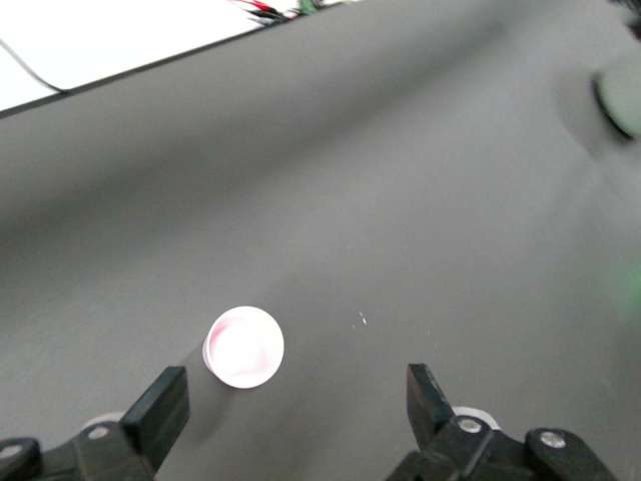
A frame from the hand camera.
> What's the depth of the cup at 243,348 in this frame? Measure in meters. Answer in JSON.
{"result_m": 0.423}
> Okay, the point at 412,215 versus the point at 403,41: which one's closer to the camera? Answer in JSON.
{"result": "point at 412,215"}
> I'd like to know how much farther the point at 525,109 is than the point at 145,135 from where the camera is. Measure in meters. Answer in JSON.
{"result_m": 0.413}
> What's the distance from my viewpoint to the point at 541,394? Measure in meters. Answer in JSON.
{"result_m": 0.648}
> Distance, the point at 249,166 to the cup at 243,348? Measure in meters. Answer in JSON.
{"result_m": 0.241}
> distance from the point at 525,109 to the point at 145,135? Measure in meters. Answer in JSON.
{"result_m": 0.817}
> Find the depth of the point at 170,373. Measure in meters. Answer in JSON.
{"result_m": 0.142}
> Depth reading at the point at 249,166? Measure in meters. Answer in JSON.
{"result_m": 0.525}
